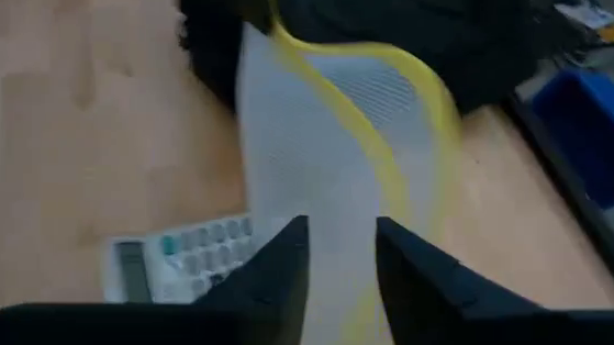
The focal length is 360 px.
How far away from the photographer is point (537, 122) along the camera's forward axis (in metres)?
0.485

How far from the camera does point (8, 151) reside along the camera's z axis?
342mm

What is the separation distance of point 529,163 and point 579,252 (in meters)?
0.121

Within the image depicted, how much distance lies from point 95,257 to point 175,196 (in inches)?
3.40

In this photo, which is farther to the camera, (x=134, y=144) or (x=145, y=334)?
(x=134, y=144)

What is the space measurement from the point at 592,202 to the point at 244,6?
18.34 inches

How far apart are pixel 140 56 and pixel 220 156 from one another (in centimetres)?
17.0

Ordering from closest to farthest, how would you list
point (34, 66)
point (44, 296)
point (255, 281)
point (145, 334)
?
point (145, 334), point (255, 281), point (44, 296), point (34, 66)

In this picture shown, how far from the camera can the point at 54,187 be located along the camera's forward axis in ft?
1.096

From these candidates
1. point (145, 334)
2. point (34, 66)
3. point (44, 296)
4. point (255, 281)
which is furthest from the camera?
point (34, 66)

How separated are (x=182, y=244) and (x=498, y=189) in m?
0.368

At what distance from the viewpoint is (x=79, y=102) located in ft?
1.254

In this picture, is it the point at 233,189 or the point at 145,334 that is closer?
the point at 145,334

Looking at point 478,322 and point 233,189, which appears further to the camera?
point 233,189

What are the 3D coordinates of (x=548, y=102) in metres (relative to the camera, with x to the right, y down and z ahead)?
(0.906, -0.261, 1.330)

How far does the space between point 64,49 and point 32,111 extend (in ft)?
0.300

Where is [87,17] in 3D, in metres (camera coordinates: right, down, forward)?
(-0.275, -0.194, 0.442)

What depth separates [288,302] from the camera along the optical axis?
0.063 meters

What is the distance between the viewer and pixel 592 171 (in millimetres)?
1232

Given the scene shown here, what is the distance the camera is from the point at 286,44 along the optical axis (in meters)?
0.199

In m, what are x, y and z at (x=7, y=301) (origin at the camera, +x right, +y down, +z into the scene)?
(-0.240, 0.104, 0.284)

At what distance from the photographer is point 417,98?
17.7cm

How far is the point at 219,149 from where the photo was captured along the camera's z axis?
38.8cm
